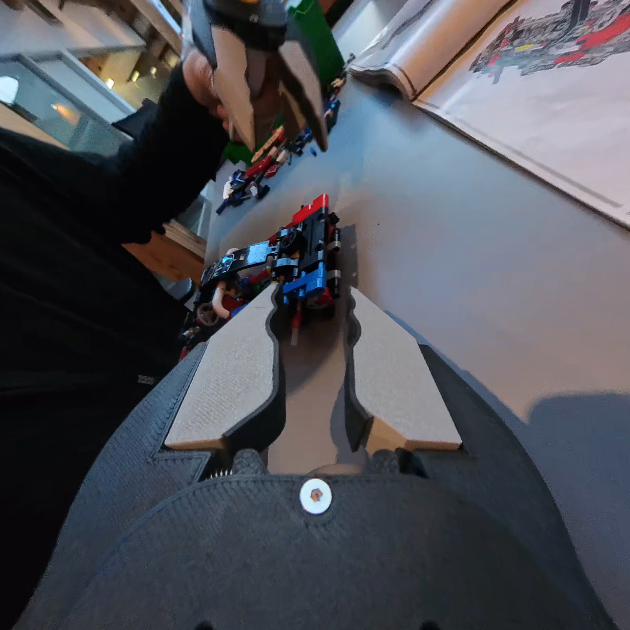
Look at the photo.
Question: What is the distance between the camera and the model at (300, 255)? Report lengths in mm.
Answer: 199 millimeters

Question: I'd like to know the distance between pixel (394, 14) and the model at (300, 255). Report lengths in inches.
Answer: 20.1 inches

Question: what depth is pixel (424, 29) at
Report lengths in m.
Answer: 0.247 meters

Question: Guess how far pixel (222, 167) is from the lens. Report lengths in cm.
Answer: 81.0 centimeters

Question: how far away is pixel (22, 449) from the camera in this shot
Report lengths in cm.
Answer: 22.0 centimeters

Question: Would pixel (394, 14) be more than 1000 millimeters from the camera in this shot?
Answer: no

